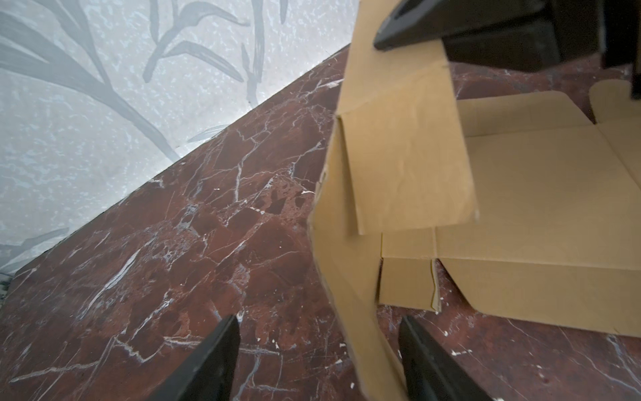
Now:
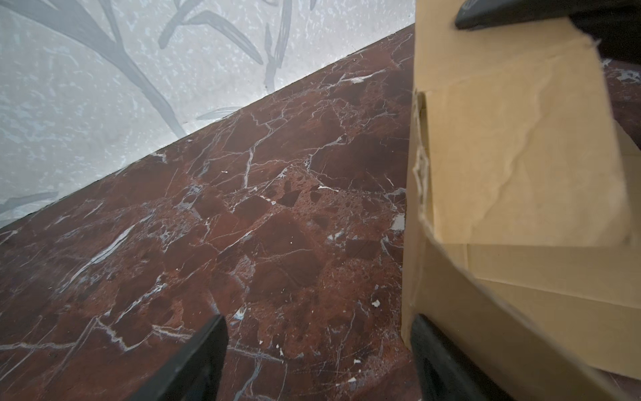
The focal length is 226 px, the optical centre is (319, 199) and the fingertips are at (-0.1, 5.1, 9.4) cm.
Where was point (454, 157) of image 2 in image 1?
[365, 165]
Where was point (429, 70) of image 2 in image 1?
[348, 93]
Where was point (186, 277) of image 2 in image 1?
[189, 290]
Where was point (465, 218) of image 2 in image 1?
[377, 212]
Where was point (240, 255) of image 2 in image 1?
[235, 264]
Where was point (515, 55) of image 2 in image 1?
[402, 77]
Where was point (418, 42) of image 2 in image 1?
[349, 64]
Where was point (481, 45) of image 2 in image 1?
[387, 65]
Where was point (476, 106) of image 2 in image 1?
[372, 122]
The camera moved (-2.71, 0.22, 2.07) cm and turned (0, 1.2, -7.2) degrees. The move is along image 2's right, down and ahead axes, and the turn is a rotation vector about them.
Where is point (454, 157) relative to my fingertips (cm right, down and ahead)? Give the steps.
In image 1: (365, 165)
Lens distortion: small
With the camera's turn undone = (365, 165) rotated by (0, -1.2, 7.2) degrees = (364, 171)
Parallax in x = 364 − 454 = -90 px
Pixels from centre = 364 − 319 = 45 px
Depth = (focal length × move right − pixels from centre × move ahead) ÷ parallax = (226 × (-2.71) − 45 × 2.07) ÷ (-90) = (-612.46 − 93.15) ÷ (-90) = -705.61 ÷ (-90) = 7.8 cm
Right of the camera = (x − centre x) × depth ÷ focal length = (454 − 319) × 7.8 ÷ 226 = 4.7 cm
Down from the camera = (y − centre y) × depth ÷ focal length = (157 − 199) × 7.8 ÷ 226 = -1.4 cm
Offset = (right, down, depth) − fingertips = (4.7, -1.4, 7.8) − (-0.1, 5.1, 9.4) = (4.8, -6.5, -1.6) cm
Between the fingers? no
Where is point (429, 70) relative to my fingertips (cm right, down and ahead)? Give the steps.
In image 1: (348, 93)
Lens distortion: small
With the camera's turn undone = (348, 93) rotated by (0, -1.2, 7.2) degrees = (356, 97)
Parallax in x = 356 − 429 = -73 px
Pixels from centre = 356 − 319 = 37 px
Depth = (focal length × move right − pixels from centre × move ahead) ÷ parallax = (226 × (-2.71) − 37 × 2.07) ÷ (-73) = (-612.46 − 76.59) ÷ (-73) = -689.05 ÷ (-73) = 9.4 cm
Right of the camera ≈ 4.6 cm
Down from the camera ≈ -5.0 cm
Offset = (right, down, depth) − fingertips = (4.6, -5.0, 9.4) − (-0.1, 5.1, 9.4) = (4.7, -10.1, 0.0) cm
Between the fingers? no
